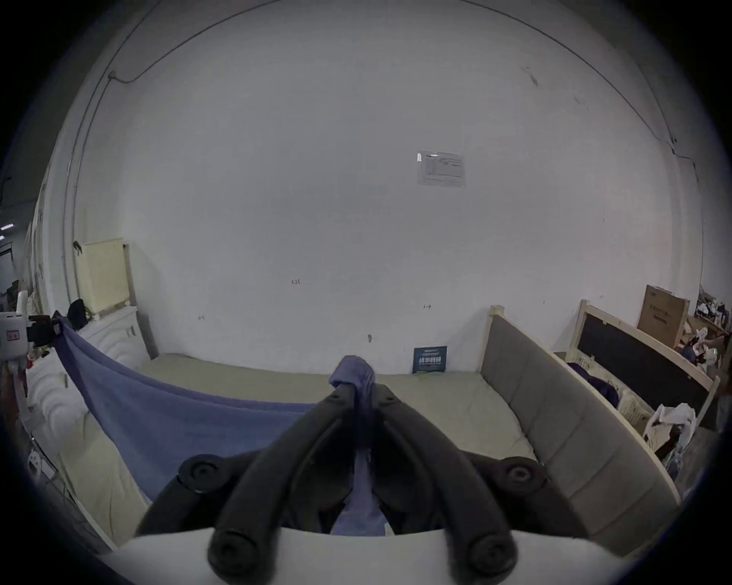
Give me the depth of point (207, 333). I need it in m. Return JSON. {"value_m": 1.040}
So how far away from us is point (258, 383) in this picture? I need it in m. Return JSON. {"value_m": 0.918}
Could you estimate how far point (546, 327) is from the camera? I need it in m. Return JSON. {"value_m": 1.005}
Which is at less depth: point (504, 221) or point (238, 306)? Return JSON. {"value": "point (504, 221)"}
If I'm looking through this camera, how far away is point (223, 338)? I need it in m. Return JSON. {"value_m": 1.041}
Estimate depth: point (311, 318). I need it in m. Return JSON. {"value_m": 1.002}
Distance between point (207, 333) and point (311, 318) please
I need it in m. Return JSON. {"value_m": 0.686}
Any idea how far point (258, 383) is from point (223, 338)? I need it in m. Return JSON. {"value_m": 0.361}
